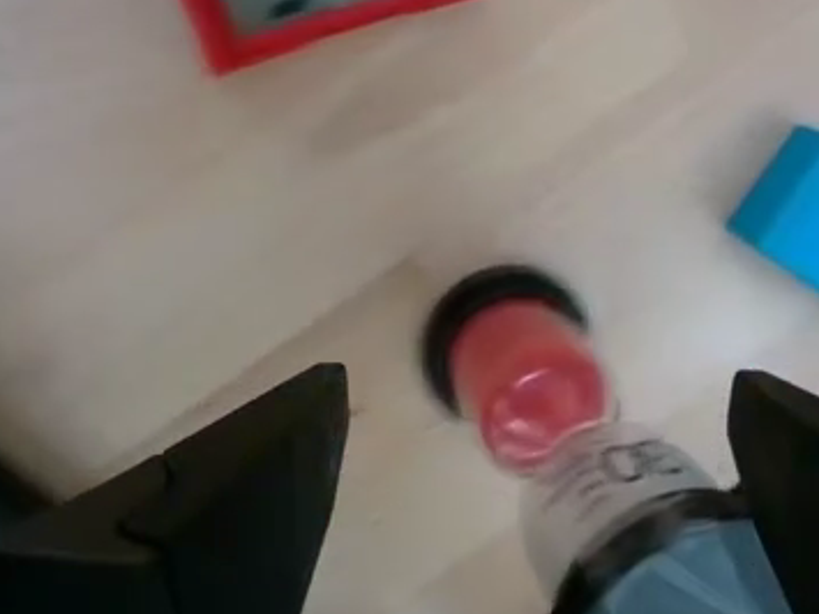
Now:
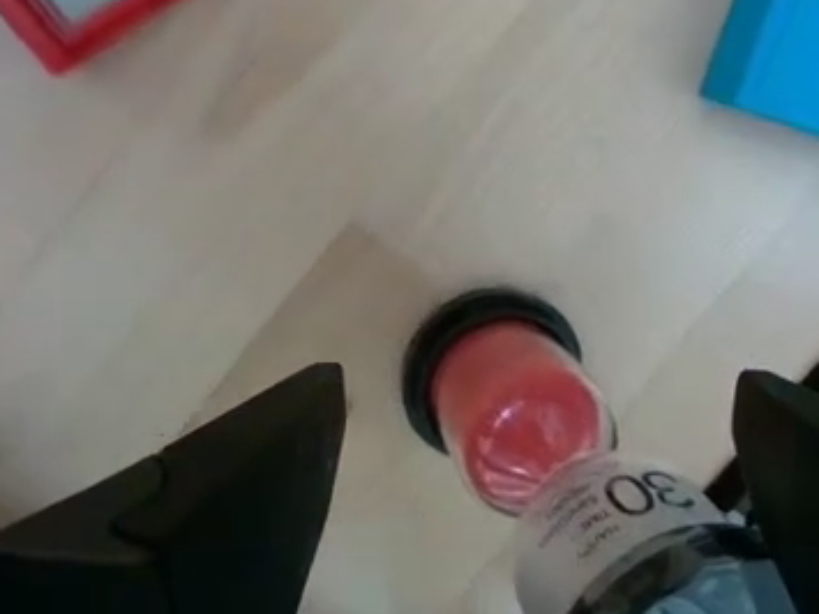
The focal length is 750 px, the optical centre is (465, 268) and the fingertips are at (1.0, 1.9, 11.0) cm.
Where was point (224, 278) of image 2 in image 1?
[287, 276]
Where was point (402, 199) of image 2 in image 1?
[457, 246]
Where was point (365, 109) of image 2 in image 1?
[450, 165]
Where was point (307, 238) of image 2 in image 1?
[368, 260]
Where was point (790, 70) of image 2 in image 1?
[806, 231]
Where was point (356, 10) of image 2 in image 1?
[469, 84]
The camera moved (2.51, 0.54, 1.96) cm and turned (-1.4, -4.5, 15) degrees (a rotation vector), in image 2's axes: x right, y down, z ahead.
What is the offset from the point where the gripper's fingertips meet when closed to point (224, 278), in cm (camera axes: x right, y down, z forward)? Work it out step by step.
Match in image 1: (287, 276)
Lens distortion: small
With the camera's turn undone = (287, 276) rotated by (1.4, 4.5, -15) degrees = (353, 295)
Parallax in x = 353 − 224 = 129 px
Pixels from centre = 353 − 465 = -112 px
Depth = (focal length × move right − pixels from centre × move ahead) ÷ parallax = (750 × 2.51 − (-112) × 1.96) ÷ 129 = (1882.5 − (-219.52)) ÷ 129 = 2102.02 ÷ 129 = 16.3 cm
Right of the camera = (x − centre x) × depth ÷ focal length = (224 − 465) × 16.3 ÷ 750 = -5.2 cm
Down from the camera = (y − centre y) × depth ÷ focal length = (278 − 268) × 16.3 ÷ 750 = 0.2 cm
From the fingertips = (right, down, depth) − fingertips = (-5.2, 0.2, 16.3) − (1.0, 1.9, 11.0) = (-6.2, -1.7, 5.3) cm
Would closing now pinch that exact spot? no
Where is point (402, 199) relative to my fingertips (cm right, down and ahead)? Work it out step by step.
Match in image 1: (457, 246)
Lens distortion: small
With the camera's turn undone = (457, 246) rotated by (1.4, 4.5, -15) degrees = (507, 223)
Parallax in x = 507 − 402 = 105 px
Pixels from centre = 507 − 465 = 42 px
Depth = (focal length × move right − pixels from centre × move ahead) ÷ parallax = (750 × 2.51 − 42 × 1.96) ÷ 105 = (1882.5 − 82.32) ÷ 105 = 1800.18 ÷ 105 = 17.1 cm
Right of the camera = (x − centre x) × depth ÷ focal length = (402 − 465) × 17.1 ÷ 750 = -1.4 cm
Down from the camera = (y − centre y) × depth ÷ focal length = (199 − 268) × 17.1 ÷ 750 = -1.6 cm
From the fingertips = (right, down, depth) − fingertips = (-1.4, -1.6, 17.1) − (1.0, 1.9, 11.0) = (-2.4, -3.5, 6.1) cm
Would closing now pinch that exact spot? no
